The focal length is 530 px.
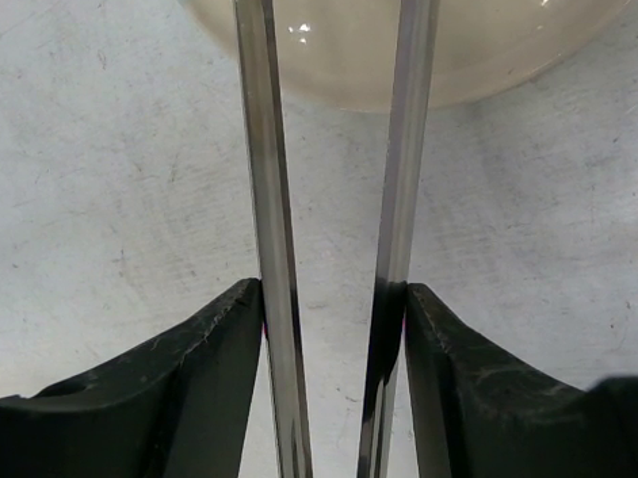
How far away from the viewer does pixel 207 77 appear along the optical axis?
234 millimetres

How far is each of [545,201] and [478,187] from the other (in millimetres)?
25

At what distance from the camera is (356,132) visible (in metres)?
0.212

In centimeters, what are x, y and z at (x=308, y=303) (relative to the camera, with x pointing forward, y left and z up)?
(25.8, 0.5, -3.1)

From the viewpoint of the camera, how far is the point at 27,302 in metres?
0.366

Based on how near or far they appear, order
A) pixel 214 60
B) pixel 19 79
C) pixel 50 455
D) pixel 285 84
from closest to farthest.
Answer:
pixel 50 455 < pixel 285 84 < pixel 214 60 < pixel 19 79

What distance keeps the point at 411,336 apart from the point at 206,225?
0.163m

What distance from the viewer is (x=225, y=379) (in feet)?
0.362

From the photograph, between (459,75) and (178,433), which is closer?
(178,433)

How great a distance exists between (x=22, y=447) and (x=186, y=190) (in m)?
0.223

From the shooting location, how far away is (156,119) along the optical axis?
10.10 inches

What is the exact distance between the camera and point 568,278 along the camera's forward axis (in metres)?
0.196

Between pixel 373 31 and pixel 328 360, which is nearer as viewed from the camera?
pixel 373 31

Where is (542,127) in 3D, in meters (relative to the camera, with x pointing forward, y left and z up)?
(0.180, -0.078, 0.039)

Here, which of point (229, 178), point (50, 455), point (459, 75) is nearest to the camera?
point (50, 455)

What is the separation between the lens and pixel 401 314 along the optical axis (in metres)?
0.143

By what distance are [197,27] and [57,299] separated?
21.2 cm

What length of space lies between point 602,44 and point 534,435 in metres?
0.160

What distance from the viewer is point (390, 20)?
0.183m

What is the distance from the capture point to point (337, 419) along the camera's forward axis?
278mm

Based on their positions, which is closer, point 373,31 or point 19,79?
point 373,31

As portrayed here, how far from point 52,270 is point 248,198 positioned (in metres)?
0.165

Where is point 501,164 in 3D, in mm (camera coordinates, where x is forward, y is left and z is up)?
(191, -67, 27)
